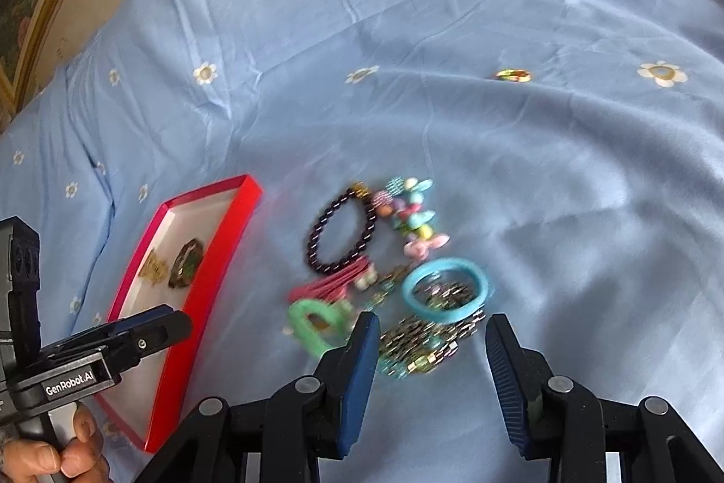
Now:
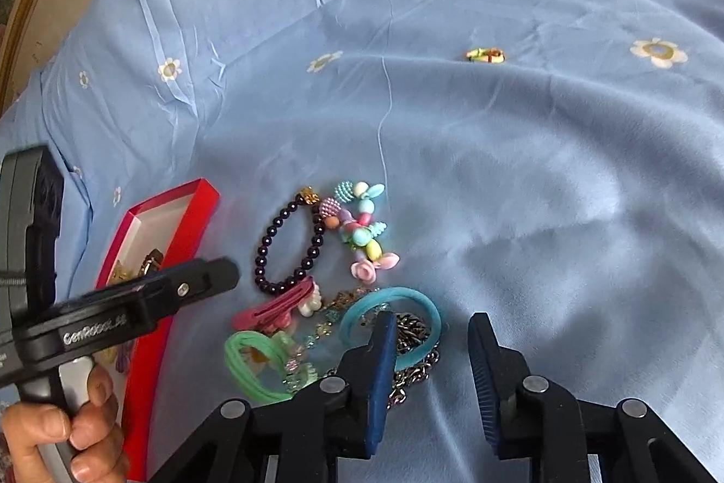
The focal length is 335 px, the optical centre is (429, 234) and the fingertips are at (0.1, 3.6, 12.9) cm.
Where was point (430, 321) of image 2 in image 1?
[477, 286]
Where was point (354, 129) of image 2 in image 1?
[400, 134]
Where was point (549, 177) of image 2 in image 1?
[570, 174]
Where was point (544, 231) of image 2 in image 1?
[567, 216]
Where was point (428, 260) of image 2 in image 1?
[473, 239]
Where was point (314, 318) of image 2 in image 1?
[371, 289]
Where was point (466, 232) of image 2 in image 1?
[503, 217]
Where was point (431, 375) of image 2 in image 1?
[479, 329]
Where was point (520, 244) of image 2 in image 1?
[548, 227]
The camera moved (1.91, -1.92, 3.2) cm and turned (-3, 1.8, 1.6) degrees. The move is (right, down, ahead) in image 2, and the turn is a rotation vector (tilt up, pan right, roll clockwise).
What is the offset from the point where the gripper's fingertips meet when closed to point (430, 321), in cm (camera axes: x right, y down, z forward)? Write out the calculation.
Same point in image 1: (477, 286)
Lens distortion: small
Corrected for the turn = (477, 286) rotated by (3, -1.8, -1.6) degrees = (467, 267)
Shift in y = 267 - 321 = -54 px
Pixels from centre = 267 - 234 = 33 px
Depth = (focal length × move down - pixels from centre × move ahead) / shift = (335 × (-1.92) - 33 × 3.2) / (-54) = (-643.2 - 105.6) / (-54) = -748.8 / (-54) = 13.9 cm
Right of the camera = (x - centre x) × depth / focal length = (430 - 429) × 13.9 / 335 = 0.0 cm
Down from the camera = (y - centre y) × depth / focal length = (321 - 234) × 13.9 / 335 = 3.6 cm
From the fingertips = (right, down, depth) - fingertips = (0.0, 3.6, 13.9) - (0.1, 3.6, 12.9) = (-0.1, 0.0, 1.0) cm
Would the fingertips close on that exact spot? maybe
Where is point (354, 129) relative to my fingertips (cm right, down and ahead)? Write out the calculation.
Same point in image 1: (400, 134)
Lens distortion: too large to triangulate
Estimated depth ≈ 22.7 cm
Right of the camera ≈ -5.4 cm
Down from the camera ≈ -7.5 cm
From the fingertips = (right, down, depth) - fingertips = (-5.4, -7.5, 22.7) - (0.1, 3.6, 12.9) = (-5.5, -11.1, 9.8) cm
Would the fingertips close on that exact spot? no
